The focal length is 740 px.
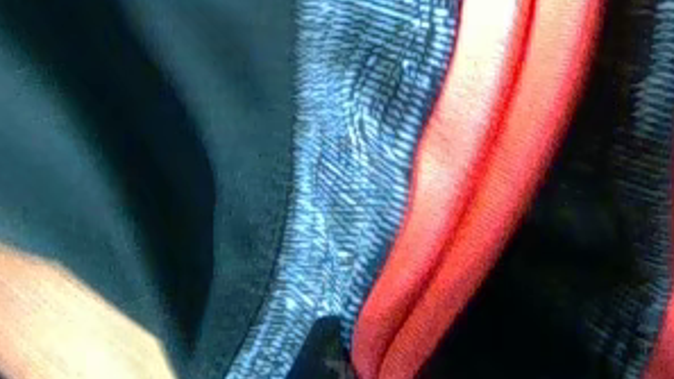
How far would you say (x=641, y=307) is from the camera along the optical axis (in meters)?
0.101

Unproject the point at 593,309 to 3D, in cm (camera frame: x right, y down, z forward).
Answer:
(3.6, 1.7, 10.4)

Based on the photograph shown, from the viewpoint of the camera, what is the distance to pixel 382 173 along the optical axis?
4.42 inches

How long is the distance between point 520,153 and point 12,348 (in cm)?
30.9

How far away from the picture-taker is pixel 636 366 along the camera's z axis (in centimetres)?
10.3

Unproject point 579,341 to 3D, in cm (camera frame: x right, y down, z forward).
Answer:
(3.5, 2.2, 10.6)

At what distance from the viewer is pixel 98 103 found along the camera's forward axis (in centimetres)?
20.3

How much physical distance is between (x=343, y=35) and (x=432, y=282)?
42 mm

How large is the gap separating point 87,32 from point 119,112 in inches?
0.94

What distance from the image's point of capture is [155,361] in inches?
10.15

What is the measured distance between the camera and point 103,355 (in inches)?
11.22

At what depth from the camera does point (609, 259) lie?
10.2 centimetres

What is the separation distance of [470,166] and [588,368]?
35mm

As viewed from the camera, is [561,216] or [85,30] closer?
[561,216]

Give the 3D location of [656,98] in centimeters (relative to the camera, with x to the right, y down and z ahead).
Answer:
(4.1, -1.2, 9.2)

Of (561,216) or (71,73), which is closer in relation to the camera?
(561,216)

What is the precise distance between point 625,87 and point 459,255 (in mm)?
31

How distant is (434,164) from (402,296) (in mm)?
18

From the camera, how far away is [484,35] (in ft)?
0.301

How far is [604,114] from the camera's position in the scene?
0.317 feet
